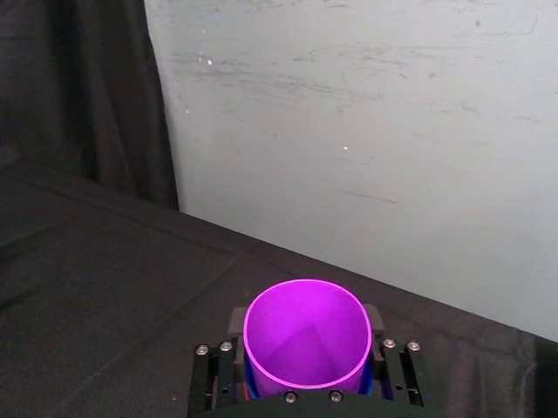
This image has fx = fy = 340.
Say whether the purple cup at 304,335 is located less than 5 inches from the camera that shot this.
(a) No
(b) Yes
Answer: a
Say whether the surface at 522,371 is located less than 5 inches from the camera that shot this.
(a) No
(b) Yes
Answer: a
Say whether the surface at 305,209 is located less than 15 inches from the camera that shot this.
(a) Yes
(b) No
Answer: b
